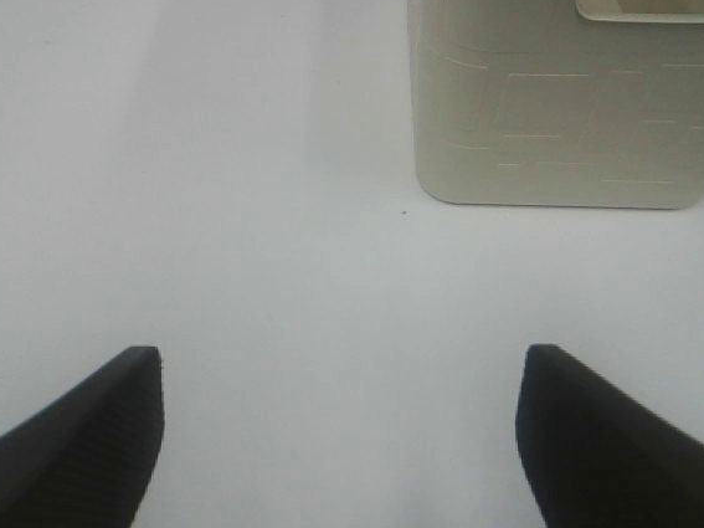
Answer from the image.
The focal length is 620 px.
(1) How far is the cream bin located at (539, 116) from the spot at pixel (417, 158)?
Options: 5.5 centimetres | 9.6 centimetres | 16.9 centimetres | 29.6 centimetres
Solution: 9.6 centimetres
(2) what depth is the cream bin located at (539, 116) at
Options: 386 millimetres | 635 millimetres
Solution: 386 millimetres
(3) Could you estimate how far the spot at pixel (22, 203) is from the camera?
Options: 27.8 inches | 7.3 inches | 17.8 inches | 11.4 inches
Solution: 17.8 inches
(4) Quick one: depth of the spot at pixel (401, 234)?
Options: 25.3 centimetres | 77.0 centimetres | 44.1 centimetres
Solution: 44.1 centimetres
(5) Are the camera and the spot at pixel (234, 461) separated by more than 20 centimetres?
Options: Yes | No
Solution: Yes
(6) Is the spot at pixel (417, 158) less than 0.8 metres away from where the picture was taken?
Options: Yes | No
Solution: Yes
